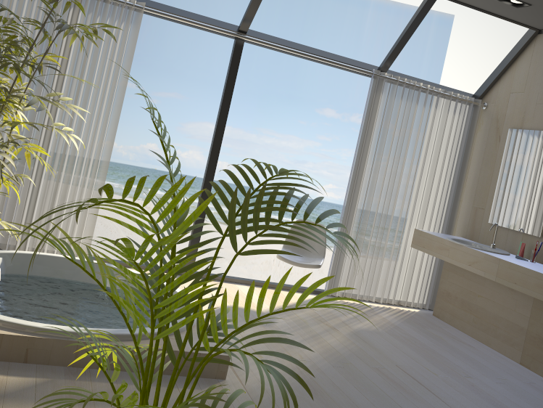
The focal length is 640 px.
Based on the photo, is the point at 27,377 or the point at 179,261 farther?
the point at 27,377

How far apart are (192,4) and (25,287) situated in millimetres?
12284

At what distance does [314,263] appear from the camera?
5.12m

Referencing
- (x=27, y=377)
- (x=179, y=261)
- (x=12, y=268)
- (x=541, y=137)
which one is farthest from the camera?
(x=541, y=137)

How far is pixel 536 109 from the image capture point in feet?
17.8

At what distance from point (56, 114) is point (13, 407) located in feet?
9.00

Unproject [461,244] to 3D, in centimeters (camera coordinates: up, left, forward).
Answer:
(-33, -156, 527)

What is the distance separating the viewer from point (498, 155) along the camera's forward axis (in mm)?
5814

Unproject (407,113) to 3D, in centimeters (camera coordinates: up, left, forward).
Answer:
(83, -125, 584)

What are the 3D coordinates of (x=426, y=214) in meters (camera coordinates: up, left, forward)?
(-0.10, -1.48, 6.10)

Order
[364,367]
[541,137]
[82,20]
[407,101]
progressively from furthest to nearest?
[407,101]
[541,137]
[82,20]
[364,367]

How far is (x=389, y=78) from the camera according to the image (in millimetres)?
5706

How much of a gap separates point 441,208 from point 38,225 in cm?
359

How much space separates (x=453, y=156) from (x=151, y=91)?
10.5 metres

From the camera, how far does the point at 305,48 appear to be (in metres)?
5.56

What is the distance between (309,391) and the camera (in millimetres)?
1575

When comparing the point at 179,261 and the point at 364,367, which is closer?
the point at 179,261

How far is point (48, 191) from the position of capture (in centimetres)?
494

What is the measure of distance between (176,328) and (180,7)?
14551 millimetres

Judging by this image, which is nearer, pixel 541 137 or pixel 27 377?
pixel 27 377

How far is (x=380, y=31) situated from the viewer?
15.9m

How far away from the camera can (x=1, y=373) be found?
2893 millimetres

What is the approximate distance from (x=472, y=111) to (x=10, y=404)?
15.9 feet
